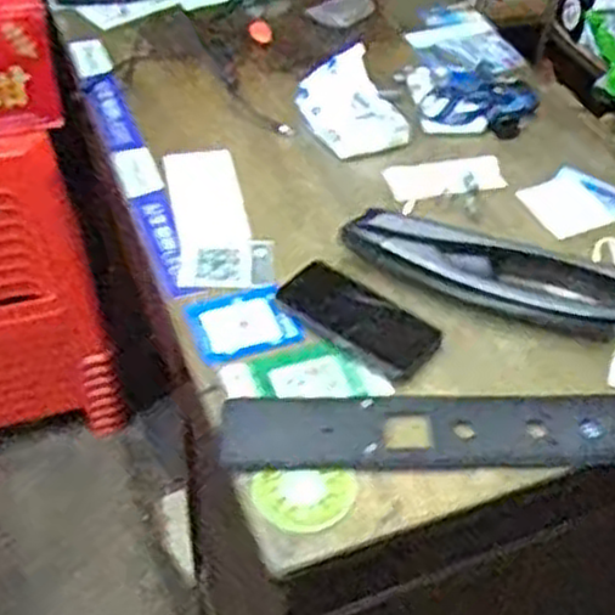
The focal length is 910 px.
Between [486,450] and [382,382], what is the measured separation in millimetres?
119

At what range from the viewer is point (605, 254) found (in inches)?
36.89

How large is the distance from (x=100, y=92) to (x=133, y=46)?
0.138 meters

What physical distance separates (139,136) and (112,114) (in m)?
0.064

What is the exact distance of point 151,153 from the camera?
1.139 meters

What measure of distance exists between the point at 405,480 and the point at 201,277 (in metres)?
0.326

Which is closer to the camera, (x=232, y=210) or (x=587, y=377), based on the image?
(x=587, y=377)

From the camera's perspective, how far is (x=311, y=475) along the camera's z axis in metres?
0.788

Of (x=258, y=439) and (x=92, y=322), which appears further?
(x=92, y=322)

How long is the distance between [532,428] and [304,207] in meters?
0.382

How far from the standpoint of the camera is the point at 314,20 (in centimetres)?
136.2

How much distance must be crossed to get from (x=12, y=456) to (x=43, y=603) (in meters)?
0.321

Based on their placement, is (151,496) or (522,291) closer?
(522,291)

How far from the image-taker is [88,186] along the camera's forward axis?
60.93 inches

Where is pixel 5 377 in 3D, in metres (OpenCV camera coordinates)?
(-0.558, 0.130, 1.723)

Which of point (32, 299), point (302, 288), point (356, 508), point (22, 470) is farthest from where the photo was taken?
point (22, 470)

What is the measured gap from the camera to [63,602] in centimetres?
166.0

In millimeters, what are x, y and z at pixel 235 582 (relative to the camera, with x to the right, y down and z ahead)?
(-120, 461, 1522)

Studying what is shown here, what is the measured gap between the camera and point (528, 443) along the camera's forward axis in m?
0.814

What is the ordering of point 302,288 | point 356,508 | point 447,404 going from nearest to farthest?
point 356,508 → point 447,404 → point 302,288

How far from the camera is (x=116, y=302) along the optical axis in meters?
1.695

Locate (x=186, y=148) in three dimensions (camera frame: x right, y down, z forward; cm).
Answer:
(-14.9, -19.6, 114.0)

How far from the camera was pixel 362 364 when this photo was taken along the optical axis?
0.878 meters
